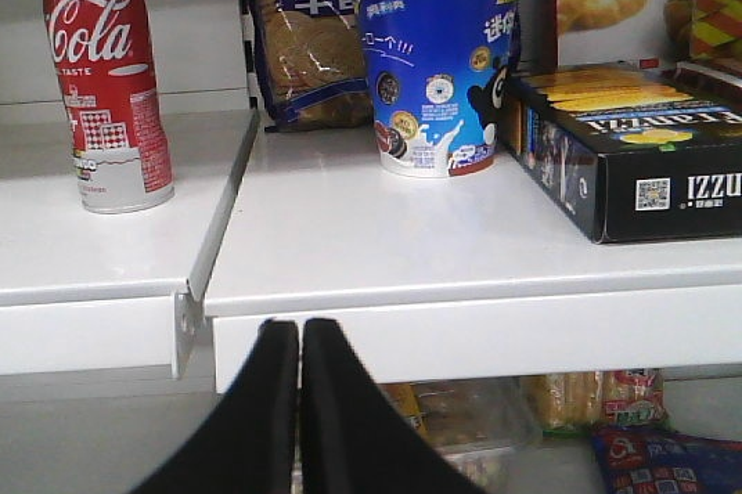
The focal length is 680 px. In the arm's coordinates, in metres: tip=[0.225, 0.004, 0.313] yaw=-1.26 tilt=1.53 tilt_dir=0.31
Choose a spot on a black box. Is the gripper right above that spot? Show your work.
Black box: at (636, 151)
Spot straight below the gripper: below the picture
Error right in the picture: about 0.133 m
Error up in the picture: about 0.155 m
Picture right, in the arm's axes = (cos(yaw), sin(yaw)) = (cos(-1.26), sin(-1.26)) = (0.306, -0.952)
Picture up, in the arm's axes = (-sin(yaw), cos(yaw)) = (0.952, 0.306)
Move = error right * picture right + error up * picture up = 0.133 * (0.306, -0.952) + 0.155 * (0.952, 0.306) = (0.188, -0.079) m
New position = tip + move = (0.225, 0.004) + (0.188, -0.079) = (0.413, -0.075) m
Distance to move = sqrt(0.188^2 + (-0.079)^2) = 0.204 m
Lined up (within 0.02 m)? 0.204 >= 0.02, so no
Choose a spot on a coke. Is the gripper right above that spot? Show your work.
Coke: at (94, 4)
Spot straight below the gripper: below the picture
Error right in the picture: about -0.095 m
Error up in the picture: about 0.251 m
Picture right, in the arm's axes = (cos(yaw), sin(yaw)) = (cos(-1.26), sin(-1.26)) = (0.306, -0.952)
Picture up, in the arm's axes = (-sin(yaw), cos(yaw)) = (0.952, 0.306)
Move = error right * picture right + error up * picture up = -0.095 * (0.306, -0.952) + 0.251 * (0.952, 0.306) = (0.210, 0.167) m
New position = tip + move = (0.225, 0.004) + (0.210, 0.167) = (0.435, 0.171) m
Distance to move = sqrt(0.210^2 + 0.167^2) = 0.268 m
Lined up (within 0.02 m)? 0.268 >= 0.02, so no
